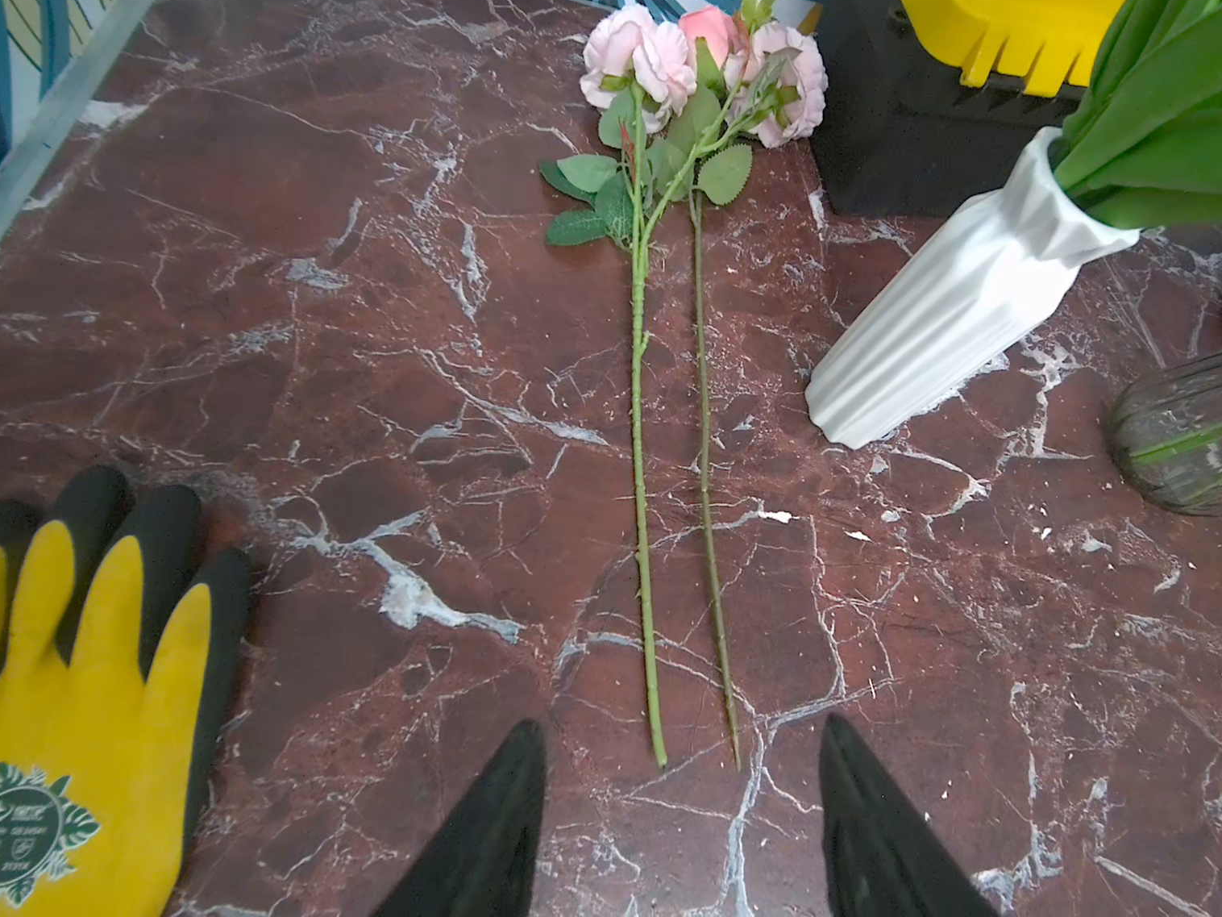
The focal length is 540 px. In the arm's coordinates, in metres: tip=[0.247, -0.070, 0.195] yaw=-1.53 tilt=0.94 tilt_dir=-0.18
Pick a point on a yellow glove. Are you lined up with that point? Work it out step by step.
Yellow glove: pixel (50, 702)
Going straight down, the gripper lands at: (567, 717)
Error right in the image ≈ -0.193 m
Error up in the image ≈ 0.007 m
Image right, in the arm's axes = (cos(yaw), sin(yaw)) = (cos(-1.53), sin(-1.53)) = (0.041, -0.999)
Image up, in the arm's axes = (-sin(yaw), cos(yaw)) = (0.999, 0.041)
Move = error right × image right + error up × image up = -0.193 × (0.041, -0.999) + 0.007 × (0.999, 0.041) = (-0.001, 0.193) m
New position = tip + move = (0.247, -0.070) + (-0.001, 0.193) = (0.246, 0.123) m
Length of the move = √((-0.001)² + 0.193²) = 0.193 m
Lined up (within 0.02 m)? 0.193 ≥ 0.02, so no
